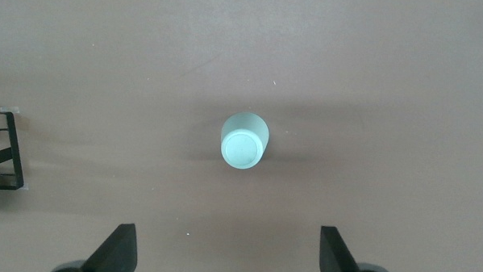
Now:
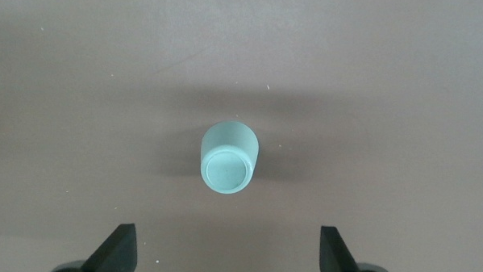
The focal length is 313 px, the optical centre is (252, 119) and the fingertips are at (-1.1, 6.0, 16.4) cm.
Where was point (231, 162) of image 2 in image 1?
[245, 143]
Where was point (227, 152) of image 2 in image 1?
[242, 134]
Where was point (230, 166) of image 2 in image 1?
[244, 145]
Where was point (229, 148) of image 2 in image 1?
[243, 131]
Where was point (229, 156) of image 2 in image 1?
[243, 138]
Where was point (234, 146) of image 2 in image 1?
[247, 130]
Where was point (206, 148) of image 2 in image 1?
[224, 132]
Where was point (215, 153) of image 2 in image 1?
[232, 136]
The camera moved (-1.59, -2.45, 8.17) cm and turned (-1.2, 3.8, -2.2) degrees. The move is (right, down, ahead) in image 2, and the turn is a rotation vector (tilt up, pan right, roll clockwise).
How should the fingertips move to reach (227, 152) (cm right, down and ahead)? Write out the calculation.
Same point in image 1: (242, 134)
Lens distortion: small
Corrected for the turn = (242, 134) rotated by (1.2, -3.8, 2.2) degrees = (221, 127)
Disparity in y = 127 - 152 = -25 px
Pixels from centre = 127 - 119 = 8 px
Depth = (focal length · move down - pixels from centre · move ahead) / disparity = (313 · (-2.45) - 8 · 8.17) / (-25) = (-766.85 - 65.36) / (-25) = -832.21 / (-25) = 33.3 cm
Right of the camera = (x - centre x) · depth / focal length = (227 - 252) · 33.3 / 313 = -2.7 cm
Down from the camera = (y - centre y) · depth / focal length = (152 - 119) · 33.3 / 313 = 3.5 cm
Offset = (right, down, depth) - fingertips = (-2.7, 3.5, 33.3) - (-1.1, 6.0, 16.4) = (-1.6, -2.5, 16.9) cm
Would the fingertips close on that exact spot? no
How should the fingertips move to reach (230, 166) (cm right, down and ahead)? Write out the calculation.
Same point in image 1: (244, 145)
Lens distortion: small
Corrected for the turn = (244, 145) rotated by (1.2, -3.8, 2.2) degrees = (222, 138)
Disparity in y = 138 - 166 = -28 px
Pixels from centre = 138 - 119 = 19 px
Depth = (focal length · move down - pixels from centre · move ahead) / disparity = (313 · (-2.45) - 19 · 8.17) / (-28) = (-766.85 - 155.23) / (-28) = -922.08 / (-28) = 32.9 cm
Right of the camera = (x - centre x) · depth / focal length = (230 - 252) · 32.9 / 313 = -2.3 cm
Down from the camera = (y - centre y) · depth / focal length = (166 - 119) · 32.9 / 313 = 4.9 cm
Offset = (right, down, depth) - fingertips = (-2.3, 4.9, 32.9) - (-1.1, 6.0, 16.4) = (-1.2, -1.1, 16.5) cm
Would the fingertips close on that exact spot? no
